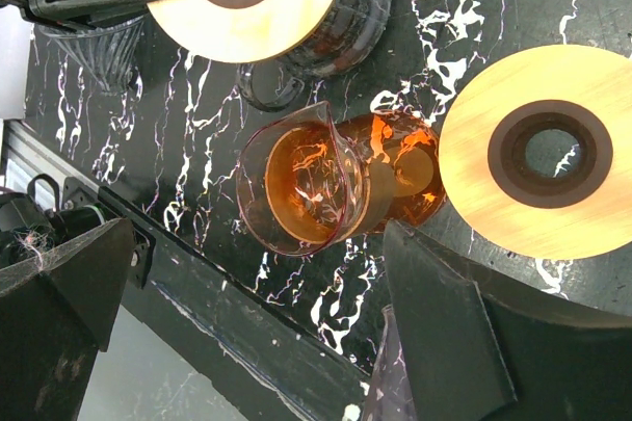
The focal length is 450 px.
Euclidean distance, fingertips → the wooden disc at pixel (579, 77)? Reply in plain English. 20.2 cm.
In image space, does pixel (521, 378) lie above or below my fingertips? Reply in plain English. In the photo, pixel (521, 378) is below the fingertips.
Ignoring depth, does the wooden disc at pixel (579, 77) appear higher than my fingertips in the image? Yes.
